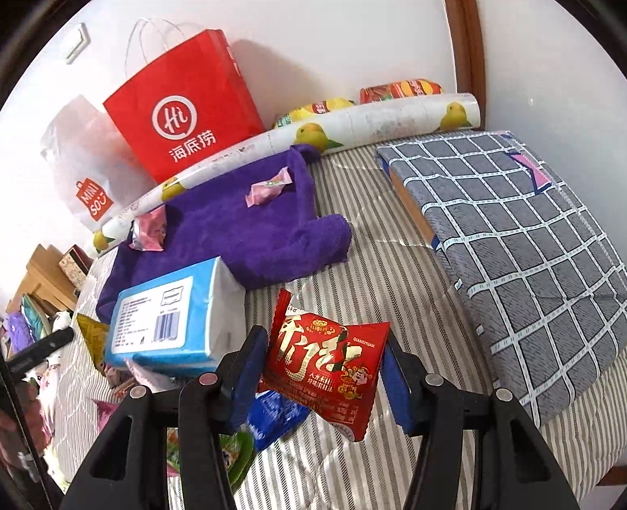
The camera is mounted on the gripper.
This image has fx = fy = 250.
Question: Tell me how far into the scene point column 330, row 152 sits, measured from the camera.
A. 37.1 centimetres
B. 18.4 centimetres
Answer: A. 37.1 centimetres

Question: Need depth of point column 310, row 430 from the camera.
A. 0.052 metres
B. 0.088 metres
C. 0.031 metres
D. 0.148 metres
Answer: D. 0.148 metres

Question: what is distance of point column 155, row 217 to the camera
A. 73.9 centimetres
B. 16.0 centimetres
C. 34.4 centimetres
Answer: C. 34.4 centimetres

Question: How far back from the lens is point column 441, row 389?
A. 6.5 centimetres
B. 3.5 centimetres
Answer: A. 6.5 centimetres

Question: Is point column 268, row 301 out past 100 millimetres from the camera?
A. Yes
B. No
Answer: A. Yes

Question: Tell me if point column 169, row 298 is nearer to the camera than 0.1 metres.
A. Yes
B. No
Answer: B. No

